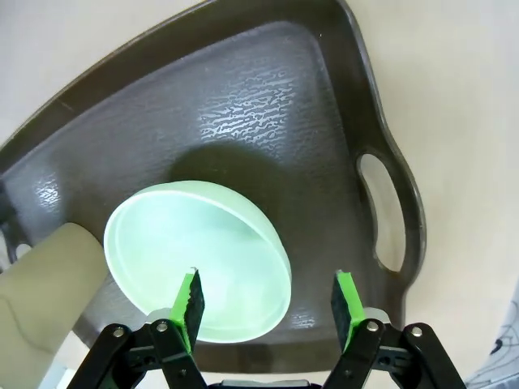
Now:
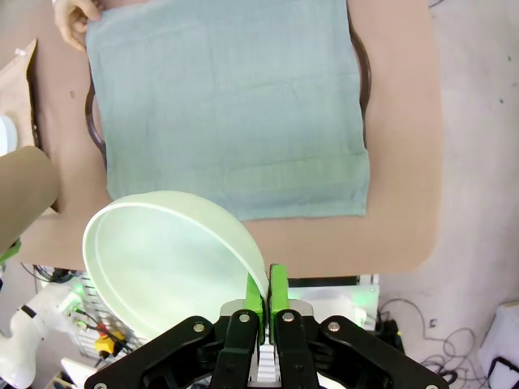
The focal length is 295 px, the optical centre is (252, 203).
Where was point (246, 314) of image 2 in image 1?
on the gripper
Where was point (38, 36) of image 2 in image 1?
out of view
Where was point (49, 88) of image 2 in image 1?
out of view
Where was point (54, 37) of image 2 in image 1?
out of view
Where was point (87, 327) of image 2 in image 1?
out of view
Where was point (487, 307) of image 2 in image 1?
out of view
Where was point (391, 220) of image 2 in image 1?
hidden
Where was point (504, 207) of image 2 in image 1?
out of view
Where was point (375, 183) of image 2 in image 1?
hidden
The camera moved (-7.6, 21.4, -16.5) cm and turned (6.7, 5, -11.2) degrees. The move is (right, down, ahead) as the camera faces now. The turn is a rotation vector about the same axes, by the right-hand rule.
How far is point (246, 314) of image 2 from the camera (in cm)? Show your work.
In image 1: it moves with the camera, so can't triangulate
Depth ≈ 10.8 cm
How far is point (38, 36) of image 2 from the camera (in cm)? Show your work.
In image 1: out of view, so can't triangulate
Depth ≈ 44.8 cm
